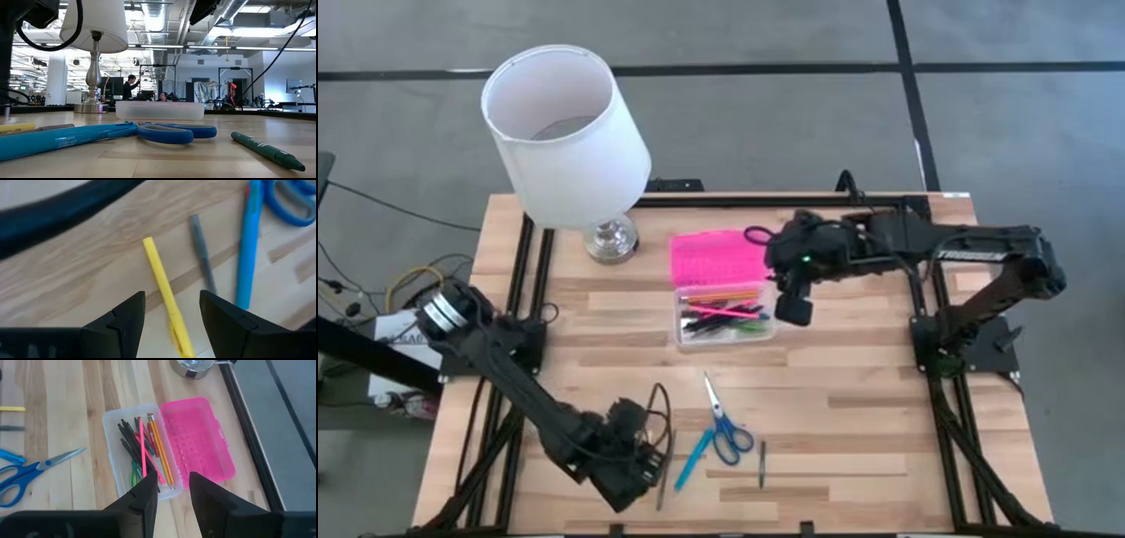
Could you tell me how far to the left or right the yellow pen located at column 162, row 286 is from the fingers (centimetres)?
0.7 cm to the left
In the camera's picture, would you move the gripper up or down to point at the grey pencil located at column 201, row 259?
Up
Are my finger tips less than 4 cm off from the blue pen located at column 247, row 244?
Nope
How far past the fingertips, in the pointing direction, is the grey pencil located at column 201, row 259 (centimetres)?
~5.9 cm
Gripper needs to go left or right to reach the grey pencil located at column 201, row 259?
Right
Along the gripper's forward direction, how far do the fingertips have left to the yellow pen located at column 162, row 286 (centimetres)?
~4.0 cm
